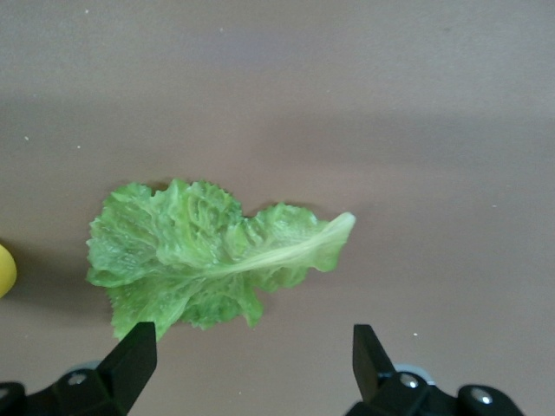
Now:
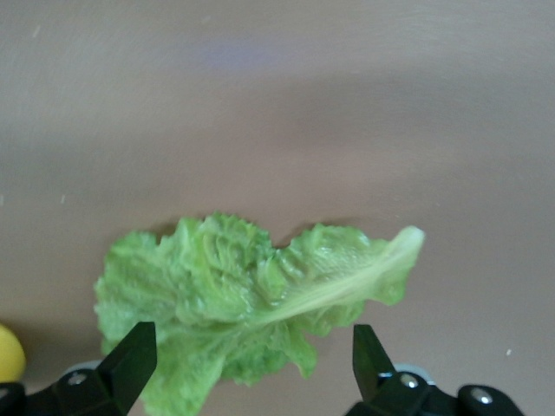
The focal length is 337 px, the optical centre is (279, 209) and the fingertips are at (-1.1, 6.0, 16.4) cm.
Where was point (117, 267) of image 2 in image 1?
[113, 210]
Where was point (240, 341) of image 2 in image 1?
[203, 288]
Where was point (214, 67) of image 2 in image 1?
[221, 66]
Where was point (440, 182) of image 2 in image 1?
[380, 187]
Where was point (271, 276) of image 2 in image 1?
[237, 237]
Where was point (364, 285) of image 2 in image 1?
[306, 251]
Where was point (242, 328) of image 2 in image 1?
[207, 274]
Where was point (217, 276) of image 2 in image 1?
[194, 230]
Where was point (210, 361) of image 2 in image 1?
[176, 299]
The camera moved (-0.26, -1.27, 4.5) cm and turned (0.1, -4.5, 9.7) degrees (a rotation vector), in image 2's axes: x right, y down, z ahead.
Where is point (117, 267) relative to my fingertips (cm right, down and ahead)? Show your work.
Match in image 1: (113, 210)
Lens distortion: small
With the camera's turn undone = (113, 210) rotated by (-0.1, 4.5, -9.7) degrees = (147, 235)
Parallax in y = 235 - 267 = -32 px
Pixels from centre = 235 - 209 = 26 px
Depth = (focal length * move down - pixels from centre * move ahead) / parallax = (337 * (-1.27) - 26 * 4.5) / (-32) = (-427.99 - 117) / (-32) = -544.99 / (-32) = 17.0 cm
Right of the camera = (x - centre x) * depth / focal length = (117 - 279) * 17.0 / 337 = -8.2 cm
Down from the camera = (y - centre y) * depth / focal length = (267 - 209) * 17.0 / 337 = 2.9 cm
From the fingertips = (right, down, depth) - fingertips = (-8.2, 2.9, 17.0) - (-1.1, 6.0, 16.4) = (-7.1, -3.1, 0.6) cm
Would closing now pinch that exact spot? no
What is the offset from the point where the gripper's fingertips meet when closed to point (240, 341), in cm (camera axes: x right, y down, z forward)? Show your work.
Match in image 1: (203, 288)
Lens distortion: small
With the camera's turn undone = (203, 288) rotated by (-0.1, 4.5, -9.7) degrees = (244, 297)
Parallax in y = 297 - 341 = -44 px
Pixels from centre = 297 - 209 = 88 px
Depth = (focal length * move down - pixels from centre * move ahead) / parallax = (337 * (-1.27) - 88 * 4.5) / (-44) = (-427.99 - 396) / (-44) = -823.99 / (-44) = 18.7 cm
Right of the camera = (x - centre x) * depth / focal length = (240 - 279) * 18.7 / 337 = -2.2 cm
Down from the camera = (y - centre y) * depth / focal length = (341 - 209) * 18.7 / 337 = 7.3 cm
From the fingertips = (right, down, depth) - fingertips = (-2.2, 7.3, 18.7) - (-1.1, 6.0, 16.4) = (-1.1, 1.3, 2.3) cm
Would closing now pinch that exact spot? no
